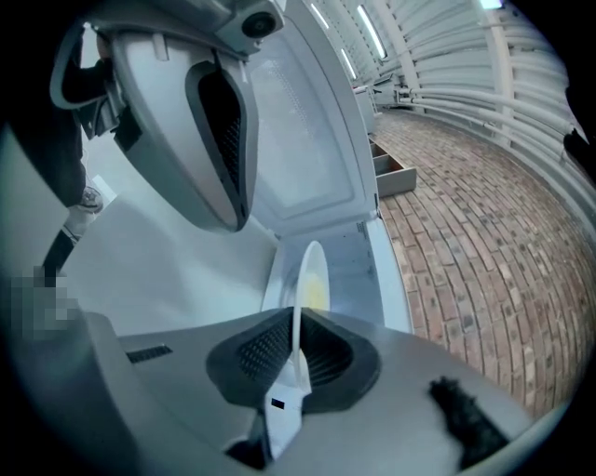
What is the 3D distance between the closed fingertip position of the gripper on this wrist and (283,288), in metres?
0.161

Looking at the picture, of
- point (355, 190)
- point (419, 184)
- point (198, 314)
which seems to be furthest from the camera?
point (419, 184)

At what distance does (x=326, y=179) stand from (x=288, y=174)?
6.3 centimetres

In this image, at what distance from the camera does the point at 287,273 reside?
0.284m

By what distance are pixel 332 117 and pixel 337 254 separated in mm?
329

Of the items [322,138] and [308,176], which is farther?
[308,176]

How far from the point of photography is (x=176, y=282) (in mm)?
141

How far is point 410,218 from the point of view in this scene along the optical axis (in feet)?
1.804

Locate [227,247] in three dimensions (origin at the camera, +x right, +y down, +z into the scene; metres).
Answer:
(-0.126, 0.018, 0.231)

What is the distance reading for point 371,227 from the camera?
240 millimetres

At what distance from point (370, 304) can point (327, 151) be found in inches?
16.78

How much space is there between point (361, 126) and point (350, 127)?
0.046 ft

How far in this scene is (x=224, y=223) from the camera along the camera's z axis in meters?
0.067

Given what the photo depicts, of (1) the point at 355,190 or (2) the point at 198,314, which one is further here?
(1) the point at 355,190

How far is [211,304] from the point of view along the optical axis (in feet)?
0.577

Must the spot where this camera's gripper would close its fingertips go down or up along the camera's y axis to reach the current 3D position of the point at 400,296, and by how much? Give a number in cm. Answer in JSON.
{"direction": "down", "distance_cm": 2.2}

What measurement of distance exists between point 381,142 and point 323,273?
65.97 inches

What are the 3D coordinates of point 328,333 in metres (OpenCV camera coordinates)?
(0.016, 0.054, 0.069)

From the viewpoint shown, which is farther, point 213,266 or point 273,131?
point 213,266

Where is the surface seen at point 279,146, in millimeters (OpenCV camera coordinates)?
(-29, -132, 181)

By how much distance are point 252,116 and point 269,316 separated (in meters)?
0.135

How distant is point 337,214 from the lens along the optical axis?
26.8cm

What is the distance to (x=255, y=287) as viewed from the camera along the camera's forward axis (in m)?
0.259

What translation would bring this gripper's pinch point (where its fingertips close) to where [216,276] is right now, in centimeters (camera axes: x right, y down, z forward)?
(-12.3, 0.8, 9.0)

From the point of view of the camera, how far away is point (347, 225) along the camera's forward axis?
10.82 inches

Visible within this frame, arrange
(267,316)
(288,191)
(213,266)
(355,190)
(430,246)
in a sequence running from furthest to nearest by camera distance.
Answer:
(430,246) → (288,191) → (355,190) → (213,266) → (267,316)

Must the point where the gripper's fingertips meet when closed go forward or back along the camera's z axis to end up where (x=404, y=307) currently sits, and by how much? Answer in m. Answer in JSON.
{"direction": "forward", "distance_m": 0.034}
